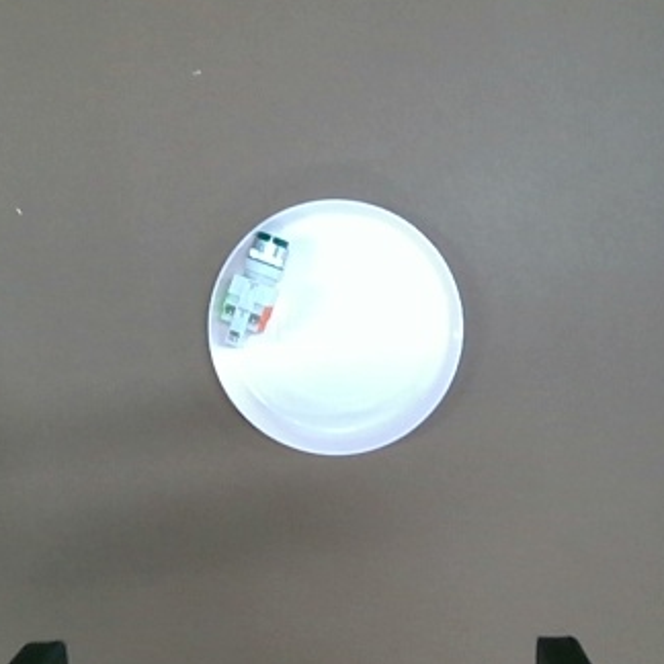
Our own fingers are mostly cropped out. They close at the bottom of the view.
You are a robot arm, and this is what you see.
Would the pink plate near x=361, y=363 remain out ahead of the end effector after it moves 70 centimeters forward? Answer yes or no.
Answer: no
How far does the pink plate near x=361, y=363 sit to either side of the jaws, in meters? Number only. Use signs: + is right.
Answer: 0.02
